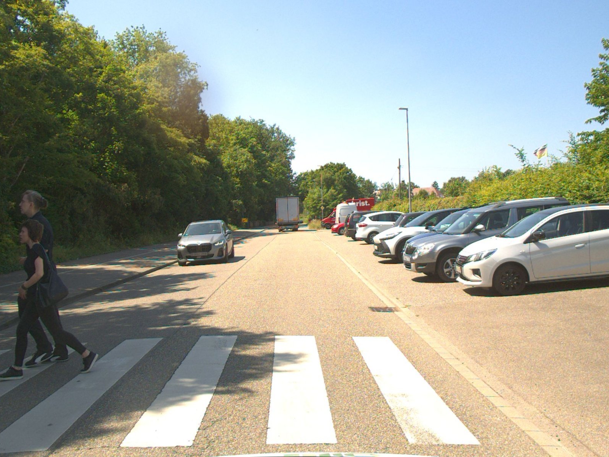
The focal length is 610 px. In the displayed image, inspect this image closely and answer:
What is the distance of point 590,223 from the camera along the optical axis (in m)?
11.4

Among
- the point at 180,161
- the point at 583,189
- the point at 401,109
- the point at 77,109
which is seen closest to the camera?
the point at 583,189

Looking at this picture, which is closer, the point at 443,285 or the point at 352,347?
the point at 352,347

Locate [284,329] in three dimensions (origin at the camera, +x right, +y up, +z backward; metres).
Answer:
(-0.28, -1.37, -8.75)

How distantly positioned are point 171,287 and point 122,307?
10.4ft

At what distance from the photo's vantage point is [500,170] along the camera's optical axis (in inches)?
1140

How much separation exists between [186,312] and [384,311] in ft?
11.1

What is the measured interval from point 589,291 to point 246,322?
19.7ft

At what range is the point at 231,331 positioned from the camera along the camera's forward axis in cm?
850

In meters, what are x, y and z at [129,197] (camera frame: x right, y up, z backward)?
(-10.24, 1.71, -35.78)

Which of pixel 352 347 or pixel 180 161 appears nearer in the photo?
pixel 352 347

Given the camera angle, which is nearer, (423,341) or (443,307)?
(423,341)

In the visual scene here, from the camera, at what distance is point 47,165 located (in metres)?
29.0

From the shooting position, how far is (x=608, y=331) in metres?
7.64

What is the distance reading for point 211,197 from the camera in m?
65.3

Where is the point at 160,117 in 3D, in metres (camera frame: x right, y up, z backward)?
(-10.78, 7.90, -45.85)

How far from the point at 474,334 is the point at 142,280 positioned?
12.0 metres

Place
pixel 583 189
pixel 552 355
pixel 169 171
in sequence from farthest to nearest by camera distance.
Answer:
pixel 169 171
pixel 583 189
pixel 552 355

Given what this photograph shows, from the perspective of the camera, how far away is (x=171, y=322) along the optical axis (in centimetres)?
953

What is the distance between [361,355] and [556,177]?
16.1 metres

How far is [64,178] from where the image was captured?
2886 centimetres

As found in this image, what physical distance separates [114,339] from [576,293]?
7613 millimetres

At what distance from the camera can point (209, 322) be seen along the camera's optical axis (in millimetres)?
9314
